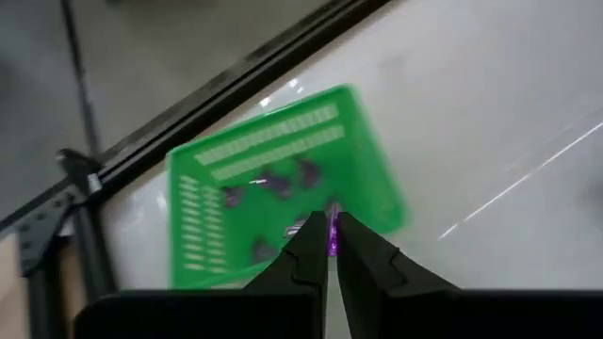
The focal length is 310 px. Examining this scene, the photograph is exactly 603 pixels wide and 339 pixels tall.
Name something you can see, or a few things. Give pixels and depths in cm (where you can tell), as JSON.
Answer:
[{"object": "tiny purple trinket", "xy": [332, 238]}, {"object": "green basket", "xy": [284, 201], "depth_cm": 25.7}]

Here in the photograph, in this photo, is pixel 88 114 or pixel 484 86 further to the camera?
pixel 88 114

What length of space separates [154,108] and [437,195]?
174.0cm

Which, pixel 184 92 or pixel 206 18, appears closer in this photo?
pixel 184 92

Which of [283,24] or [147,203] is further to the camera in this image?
[283,24]

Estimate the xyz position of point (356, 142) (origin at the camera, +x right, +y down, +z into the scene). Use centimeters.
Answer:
(4.0, -2.3, 23.5)

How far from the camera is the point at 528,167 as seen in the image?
221 mm

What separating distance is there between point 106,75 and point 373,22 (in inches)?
83.69

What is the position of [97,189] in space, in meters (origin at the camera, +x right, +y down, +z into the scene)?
(-0.203, 0.017, 0.297)

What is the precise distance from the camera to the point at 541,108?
0.777 ft

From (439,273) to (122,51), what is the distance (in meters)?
2.373

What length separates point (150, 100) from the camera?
1705 millimetres

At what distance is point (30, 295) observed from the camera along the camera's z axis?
26.6 cm

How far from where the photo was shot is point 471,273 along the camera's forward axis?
0.660ft

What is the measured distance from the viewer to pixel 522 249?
19.9 centimetres

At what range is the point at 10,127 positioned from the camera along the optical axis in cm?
196.2

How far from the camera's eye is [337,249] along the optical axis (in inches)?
3.64

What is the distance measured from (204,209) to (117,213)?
11.9cm
